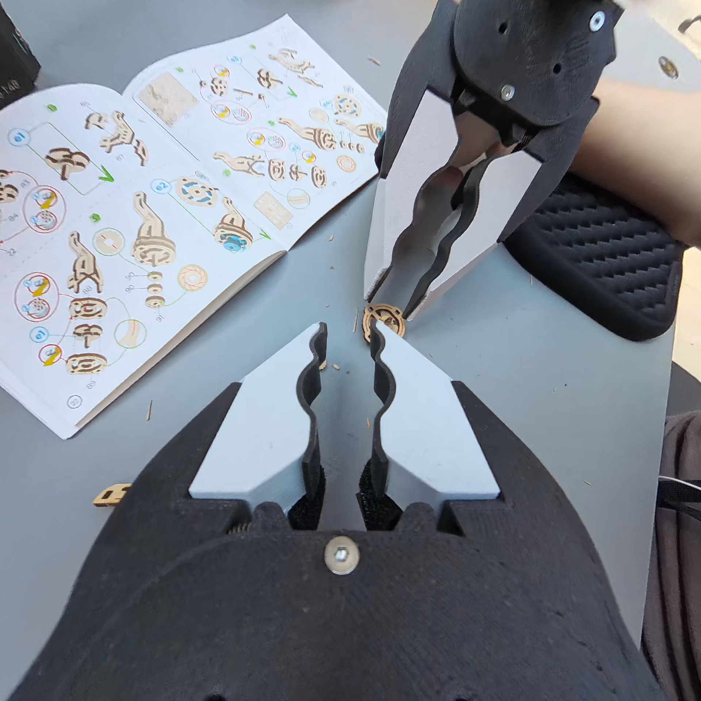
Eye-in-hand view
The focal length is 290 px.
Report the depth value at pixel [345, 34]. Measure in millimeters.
247

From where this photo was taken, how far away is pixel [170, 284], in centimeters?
15.7

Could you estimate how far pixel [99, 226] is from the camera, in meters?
0.153

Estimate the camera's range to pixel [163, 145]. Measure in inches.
7.0

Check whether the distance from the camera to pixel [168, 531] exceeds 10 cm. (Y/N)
N

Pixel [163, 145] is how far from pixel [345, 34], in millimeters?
191

